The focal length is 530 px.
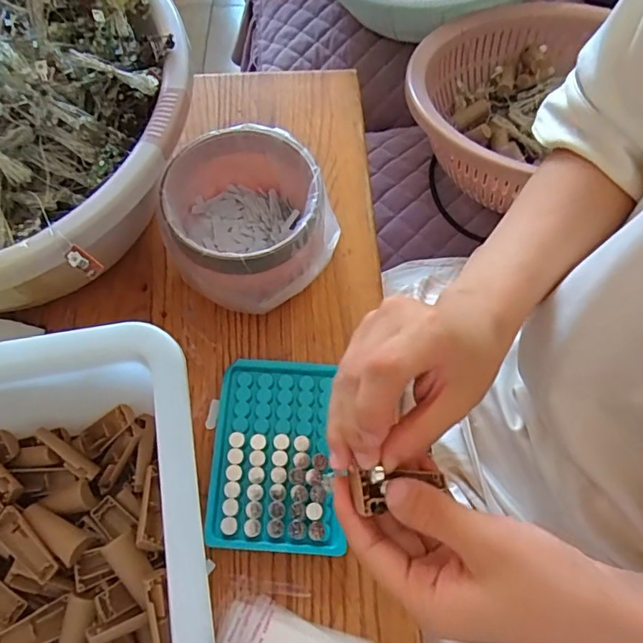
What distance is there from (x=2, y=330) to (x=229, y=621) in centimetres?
27.1

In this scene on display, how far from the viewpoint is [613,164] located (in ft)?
1.091

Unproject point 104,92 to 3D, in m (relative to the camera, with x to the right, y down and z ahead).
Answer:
(-0.156, -0.164, 0.362)

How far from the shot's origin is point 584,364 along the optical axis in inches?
11.82

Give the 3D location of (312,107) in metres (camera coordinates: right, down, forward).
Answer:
(-0.012, -0.213, 0.521)

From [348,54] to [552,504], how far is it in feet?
1.869

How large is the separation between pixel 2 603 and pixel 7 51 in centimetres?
35.1

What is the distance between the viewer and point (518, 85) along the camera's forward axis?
0.590 meters

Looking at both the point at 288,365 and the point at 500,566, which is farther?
the point at 288,365

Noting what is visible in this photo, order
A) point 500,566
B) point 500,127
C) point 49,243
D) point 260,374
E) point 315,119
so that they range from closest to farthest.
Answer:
1. point 500,566
2. point 49,243
3. point 260,374
4. point 315,119
5. point 500,127

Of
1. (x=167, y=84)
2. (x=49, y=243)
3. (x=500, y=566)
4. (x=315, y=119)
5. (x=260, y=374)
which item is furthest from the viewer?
(x=315, y=119)

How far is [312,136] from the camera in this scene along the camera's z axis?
509mm

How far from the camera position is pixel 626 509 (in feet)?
1.045

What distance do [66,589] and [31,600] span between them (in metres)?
0.022

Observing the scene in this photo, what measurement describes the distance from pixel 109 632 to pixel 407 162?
1.752 ft

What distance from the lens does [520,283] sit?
30.7 centimetres

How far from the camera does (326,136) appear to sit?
508 millimetres

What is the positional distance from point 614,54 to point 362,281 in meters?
0.223

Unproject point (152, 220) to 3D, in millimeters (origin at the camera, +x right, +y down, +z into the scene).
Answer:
(-146, -86, 438)

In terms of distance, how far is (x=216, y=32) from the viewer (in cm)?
142.6

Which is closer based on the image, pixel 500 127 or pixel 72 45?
pixel 72 45

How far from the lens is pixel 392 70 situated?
671 millimetres

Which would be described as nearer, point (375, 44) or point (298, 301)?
point (298, 301)
